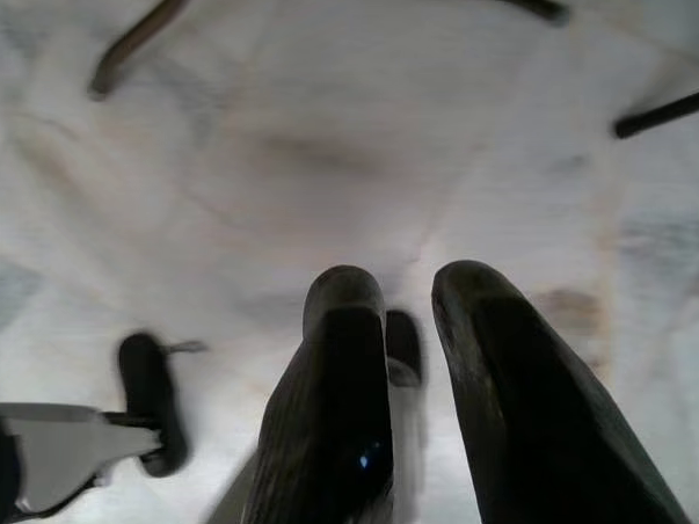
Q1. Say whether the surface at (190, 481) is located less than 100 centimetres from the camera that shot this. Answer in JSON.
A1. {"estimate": true}

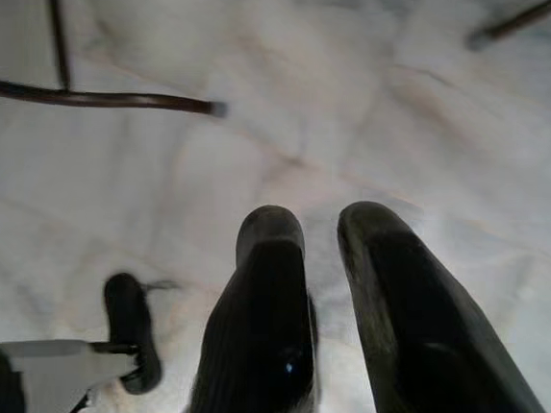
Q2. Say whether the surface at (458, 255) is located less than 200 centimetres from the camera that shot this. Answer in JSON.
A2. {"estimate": true}

